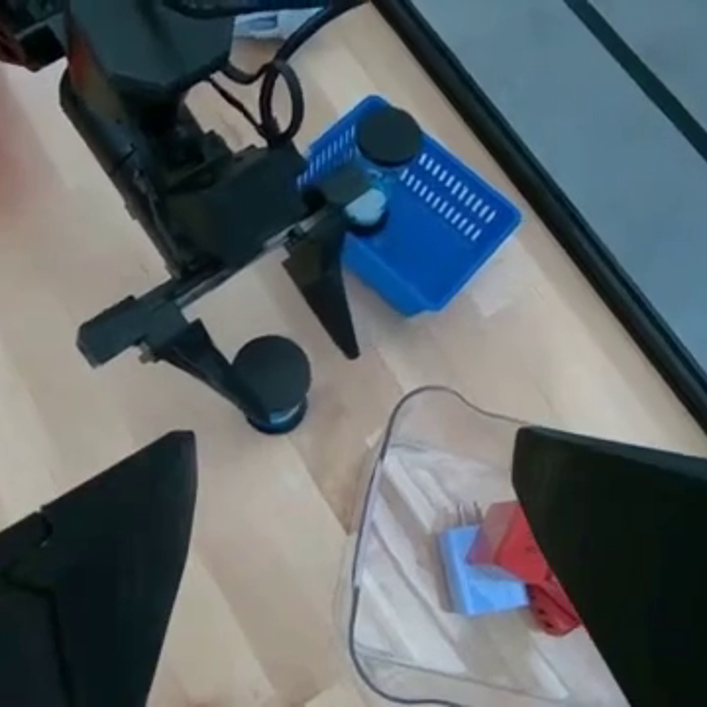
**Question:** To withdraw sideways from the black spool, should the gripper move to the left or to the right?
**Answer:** Left

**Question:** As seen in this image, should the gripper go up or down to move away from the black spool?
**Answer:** Down

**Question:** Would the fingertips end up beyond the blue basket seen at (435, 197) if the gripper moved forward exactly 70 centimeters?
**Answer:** Yep

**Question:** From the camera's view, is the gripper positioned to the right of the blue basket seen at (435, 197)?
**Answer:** Nope

